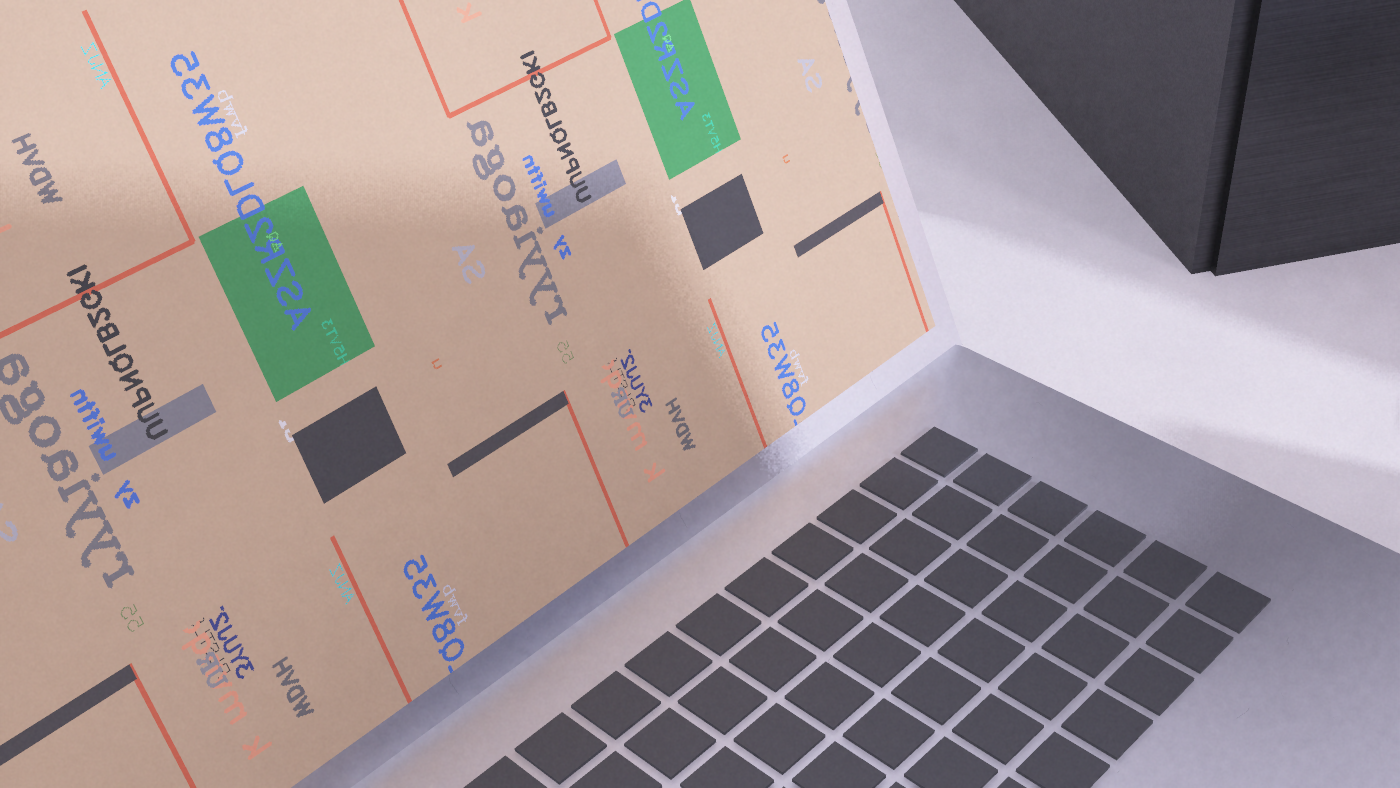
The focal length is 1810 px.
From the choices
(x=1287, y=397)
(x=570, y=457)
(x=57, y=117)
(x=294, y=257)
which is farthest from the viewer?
(x=1287, y=397)

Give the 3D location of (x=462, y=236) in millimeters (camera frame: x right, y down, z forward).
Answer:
(-60, -40, 454)

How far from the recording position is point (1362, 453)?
543 millimetres

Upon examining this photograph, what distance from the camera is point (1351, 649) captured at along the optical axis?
0.463 meters

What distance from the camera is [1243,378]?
0.574 m

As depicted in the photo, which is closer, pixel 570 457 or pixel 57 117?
pixel 57 117

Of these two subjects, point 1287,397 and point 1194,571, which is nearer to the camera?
point 1194,571

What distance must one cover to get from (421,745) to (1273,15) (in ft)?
1.117

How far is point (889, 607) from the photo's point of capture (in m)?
0.480

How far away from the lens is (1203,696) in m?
0.452

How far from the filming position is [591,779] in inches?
17.14

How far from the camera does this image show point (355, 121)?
0.435 metres

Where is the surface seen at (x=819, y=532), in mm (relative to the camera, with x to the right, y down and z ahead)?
(33, 38, 503)

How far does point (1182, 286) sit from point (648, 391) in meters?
0.219

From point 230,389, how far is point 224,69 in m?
0.073

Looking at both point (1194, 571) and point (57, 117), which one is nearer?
point (57, 117)

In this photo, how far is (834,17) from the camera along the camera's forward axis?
21.14 inches

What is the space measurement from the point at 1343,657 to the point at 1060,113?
30.2 centimetres

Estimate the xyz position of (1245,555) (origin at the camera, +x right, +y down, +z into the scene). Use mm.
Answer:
(148, 44, 492)

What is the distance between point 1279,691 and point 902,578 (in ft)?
0.328

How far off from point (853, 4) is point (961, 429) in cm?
31.5

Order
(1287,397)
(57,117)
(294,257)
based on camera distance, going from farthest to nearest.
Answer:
(1287,397), (294,257), (57,117)

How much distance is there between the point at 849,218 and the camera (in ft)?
1.776
